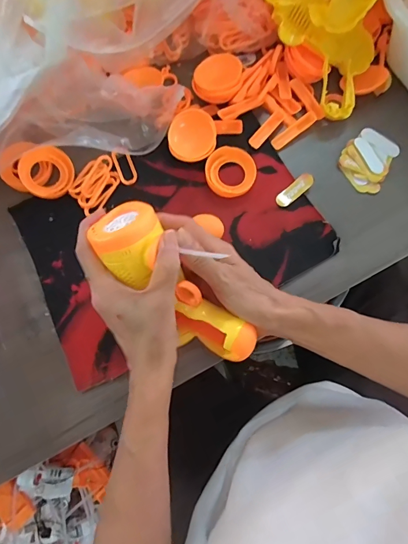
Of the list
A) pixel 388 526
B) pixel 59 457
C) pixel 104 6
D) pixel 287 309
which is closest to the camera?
pixel 388 526

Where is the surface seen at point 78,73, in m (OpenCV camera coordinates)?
(-0.138, -0.219, 0.398)

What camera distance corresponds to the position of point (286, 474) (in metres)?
0.263

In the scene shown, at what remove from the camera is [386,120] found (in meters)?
0.460

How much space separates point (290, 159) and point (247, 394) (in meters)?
0.343

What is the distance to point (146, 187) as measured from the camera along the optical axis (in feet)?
1.408

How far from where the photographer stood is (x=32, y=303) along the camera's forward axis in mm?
395

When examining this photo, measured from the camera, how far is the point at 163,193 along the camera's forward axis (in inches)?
16.87

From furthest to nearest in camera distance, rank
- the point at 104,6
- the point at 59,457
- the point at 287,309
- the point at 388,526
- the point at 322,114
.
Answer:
the point at 59,457
the point at 322,114
the point at 104,6
the point at 287,309
the point at 388,526

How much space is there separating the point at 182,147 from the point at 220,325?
0.229 meters

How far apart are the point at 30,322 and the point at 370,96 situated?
0.490 metres

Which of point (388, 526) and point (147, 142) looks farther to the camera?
point (147, 142)

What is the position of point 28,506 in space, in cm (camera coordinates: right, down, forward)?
(-22.6, 30.2, 46.6)

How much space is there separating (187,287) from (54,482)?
1.177 feet

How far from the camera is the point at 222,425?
18.55 inches

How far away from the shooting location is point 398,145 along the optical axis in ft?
1.459

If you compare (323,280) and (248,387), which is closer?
(323,280)

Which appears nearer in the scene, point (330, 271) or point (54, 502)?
point (330, 271)

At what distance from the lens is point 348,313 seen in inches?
12.21

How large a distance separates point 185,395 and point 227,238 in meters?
0.217

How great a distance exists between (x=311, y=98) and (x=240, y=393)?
1.367 feet

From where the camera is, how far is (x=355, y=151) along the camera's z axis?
17.13 inches

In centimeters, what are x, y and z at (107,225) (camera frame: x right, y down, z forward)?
(-7.8, -3.8, 29.4)
